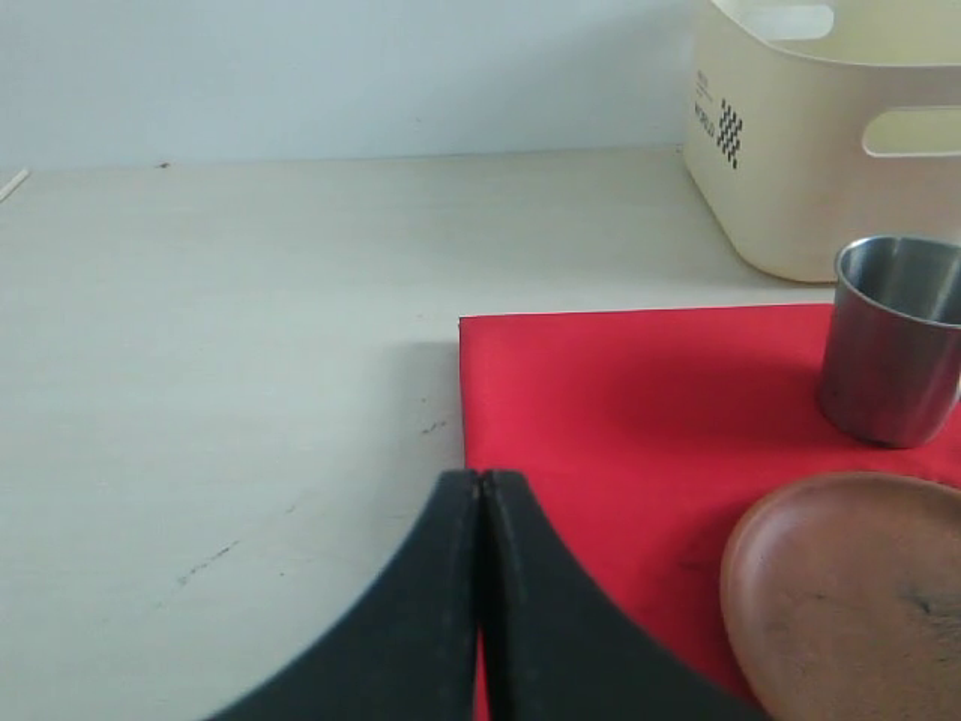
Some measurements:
Estimate the distance from the fingertips to the red cloth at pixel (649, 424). Report lengths in cm. 25.8
Which way is the cup from the gripper, left or right? right
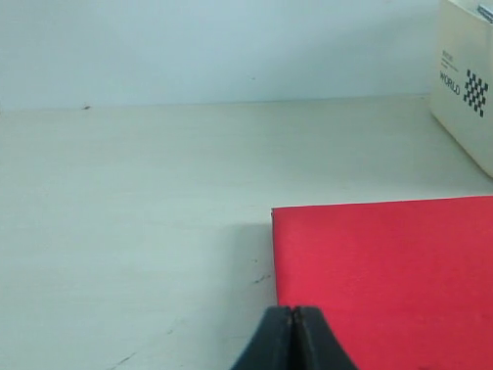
Estimate the distance from the fingertips to the red cloth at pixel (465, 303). Report lengths in cm. 25.4
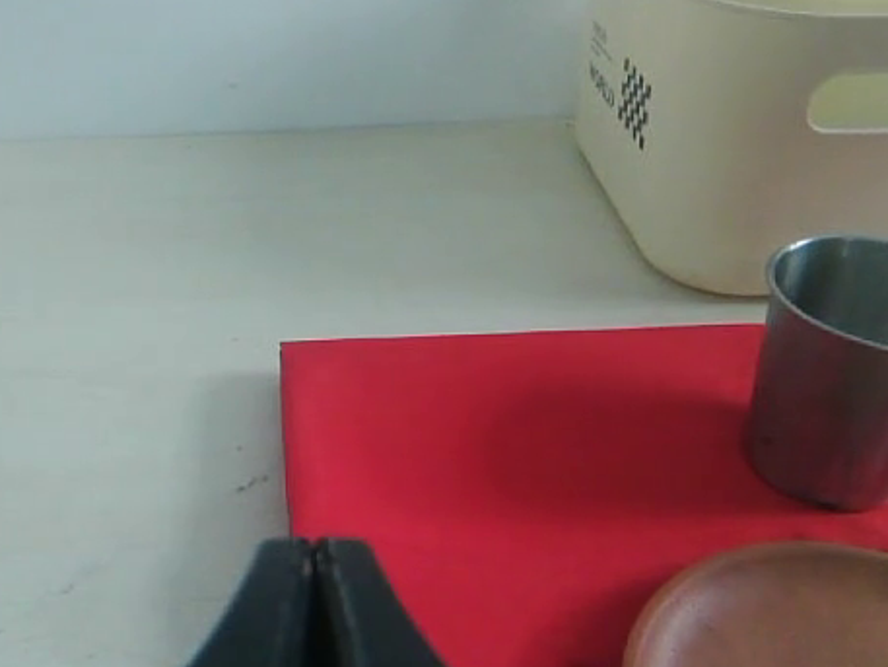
Estimate the distance from the fingertips to the red cloth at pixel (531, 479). Report lengths in cm. 25.9
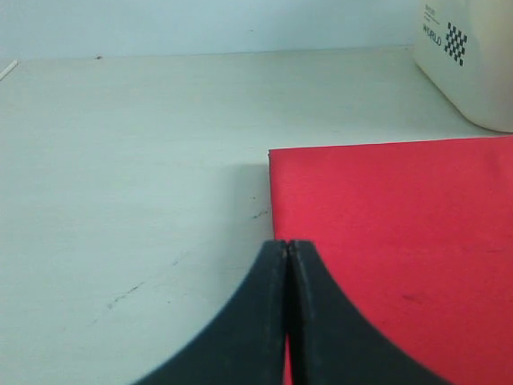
Estimate the distance from the fingertips to the red cloth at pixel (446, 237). Report lengths in cm. 25.5
